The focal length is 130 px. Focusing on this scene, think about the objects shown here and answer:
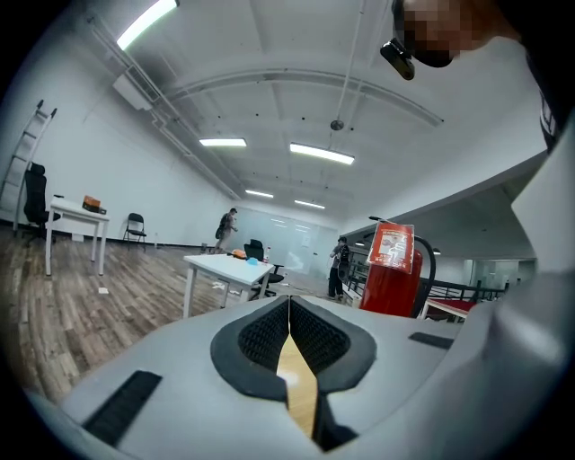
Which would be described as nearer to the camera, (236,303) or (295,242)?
(236,303)

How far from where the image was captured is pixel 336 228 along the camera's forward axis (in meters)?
5.966

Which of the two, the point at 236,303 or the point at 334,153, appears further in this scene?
the point at 334,153

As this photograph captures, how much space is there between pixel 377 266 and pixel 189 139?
4.730 meters

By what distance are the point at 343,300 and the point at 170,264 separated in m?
4.291

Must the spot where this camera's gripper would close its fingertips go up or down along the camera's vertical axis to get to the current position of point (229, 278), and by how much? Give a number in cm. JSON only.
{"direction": "down", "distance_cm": 29.6}

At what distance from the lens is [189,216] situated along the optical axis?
4.130m

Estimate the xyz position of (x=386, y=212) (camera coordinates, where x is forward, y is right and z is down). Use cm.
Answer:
(287.7, 239.6, -41.9)

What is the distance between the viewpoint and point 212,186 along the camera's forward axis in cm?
506.6

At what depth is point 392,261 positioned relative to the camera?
24.2 centimetres

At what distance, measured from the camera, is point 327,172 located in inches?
167.74

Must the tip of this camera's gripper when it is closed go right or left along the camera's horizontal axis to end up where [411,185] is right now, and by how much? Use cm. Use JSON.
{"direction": "right", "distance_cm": 242.3}

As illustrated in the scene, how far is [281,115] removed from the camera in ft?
8.137

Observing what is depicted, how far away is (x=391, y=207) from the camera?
2710 millimetres

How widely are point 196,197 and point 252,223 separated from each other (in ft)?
8.991

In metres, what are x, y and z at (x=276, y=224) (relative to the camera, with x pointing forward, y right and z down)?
(6.207, -0.564, -0.252)

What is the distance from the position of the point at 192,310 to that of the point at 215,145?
188.24 inches

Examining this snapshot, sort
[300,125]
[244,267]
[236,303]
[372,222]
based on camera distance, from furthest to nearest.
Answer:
[372,222], [300,125], [236,303], [244,267]

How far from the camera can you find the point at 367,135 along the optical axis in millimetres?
2378

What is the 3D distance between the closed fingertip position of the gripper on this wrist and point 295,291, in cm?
347.1

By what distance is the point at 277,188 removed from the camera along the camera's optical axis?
6.373 meters

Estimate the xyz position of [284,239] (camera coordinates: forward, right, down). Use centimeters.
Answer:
(610.9, -18.8, 44.6)

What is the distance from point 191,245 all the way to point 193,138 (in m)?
3.684

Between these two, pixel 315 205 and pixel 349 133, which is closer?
pixel 349 133

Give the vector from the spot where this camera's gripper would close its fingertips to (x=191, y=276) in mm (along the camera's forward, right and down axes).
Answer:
(858, -821, 340)

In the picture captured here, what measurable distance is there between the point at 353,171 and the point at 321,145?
1371 millimetres

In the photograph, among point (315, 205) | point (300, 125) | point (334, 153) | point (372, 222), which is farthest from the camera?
point (315, 205)
